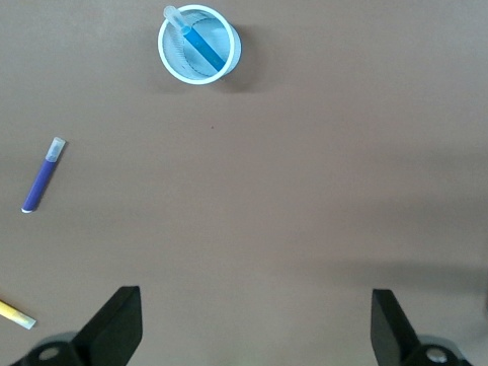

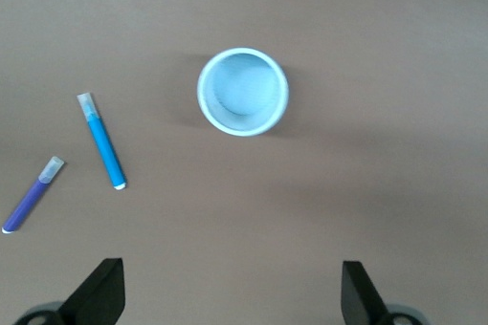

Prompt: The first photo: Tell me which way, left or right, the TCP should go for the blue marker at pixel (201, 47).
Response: left

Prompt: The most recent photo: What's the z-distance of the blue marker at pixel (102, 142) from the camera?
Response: ~47.6 centimetres

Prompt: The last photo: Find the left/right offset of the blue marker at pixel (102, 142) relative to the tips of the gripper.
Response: 19.1 centimetres left

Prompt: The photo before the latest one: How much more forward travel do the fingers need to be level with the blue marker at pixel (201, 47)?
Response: ~34.7 centimetres

